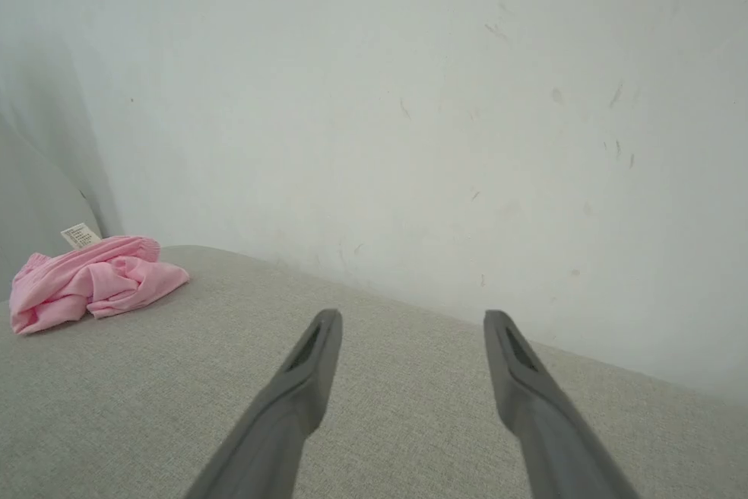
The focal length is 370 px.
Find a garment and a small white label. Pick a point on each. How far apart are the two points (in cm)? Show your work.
Garment: pixel (107, 278), depth ≈ 38.7 cm
Small white label: pixel (80, 236), depth ≈ 39.5 cm
Gap across the image ≈ 6.0 cm
Depth gap = 39.5 − 38.7 = 0.8 cm
Straight-line distance = √(gap across the image² + depth gap²) = √(6.0² + 0.8²) = 6.1 cm
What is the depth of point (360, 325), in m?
0.42
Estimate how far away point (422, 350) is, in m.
0.39
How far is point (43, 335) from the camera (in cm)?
36.7
